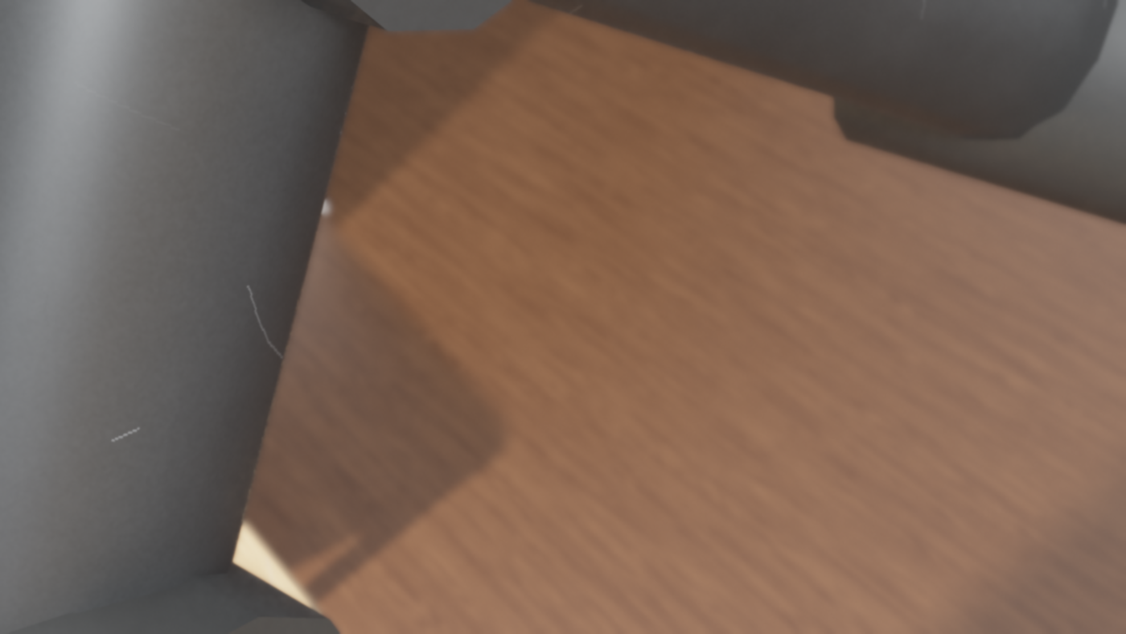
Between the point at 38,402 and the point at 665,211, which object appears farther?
the point at 665,211

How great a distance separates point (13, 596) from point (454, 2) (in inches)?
3.61

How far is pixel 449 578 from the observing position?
1560mm

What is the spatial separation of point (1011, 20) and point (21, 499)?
0.670 ft

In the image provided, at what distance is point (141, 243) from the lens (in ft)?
0.505

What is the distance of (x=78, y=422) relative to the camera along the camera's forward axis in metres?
0.158

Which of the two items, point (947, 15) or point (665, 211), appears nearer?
point (947, 15)

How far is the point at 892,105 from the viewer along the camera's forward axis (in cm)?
28.1

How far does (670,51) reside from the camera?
2.463 m

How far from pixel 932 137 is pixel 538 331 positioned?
1.565 meters

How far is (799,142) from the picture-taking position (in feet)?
7.275

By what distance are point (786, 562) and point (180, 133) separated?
147.3cm

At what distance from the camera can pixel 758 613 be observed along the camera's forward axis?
1504 millimetres

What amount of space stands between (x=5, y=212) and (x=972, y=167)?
0.248m

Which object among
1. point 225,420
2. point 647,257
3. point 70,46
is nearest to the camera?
point 70,46

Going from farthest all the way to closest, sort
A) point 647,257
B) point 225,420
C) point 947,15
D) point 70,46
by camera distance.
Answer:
point 647,257
point 947,15
point 225,420
point 70,46

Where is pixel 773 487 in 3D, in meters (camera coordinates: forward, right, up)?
(1.644, 0.266, -0.216)

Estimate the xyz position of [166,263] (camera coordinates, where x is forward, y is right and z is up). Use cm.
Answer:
(15.6, -4.8, 0.6)

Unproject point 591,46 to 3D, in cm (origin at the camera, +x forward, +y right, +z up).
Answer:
(248.9, 5.5, 51.8)

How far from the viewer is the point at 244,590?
18.1 cm

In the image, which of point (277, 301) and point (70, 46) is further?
point (277, 301)

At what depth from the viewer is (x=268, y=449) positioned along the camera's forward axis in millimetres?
1733

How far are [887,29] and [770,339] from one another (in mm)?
1627
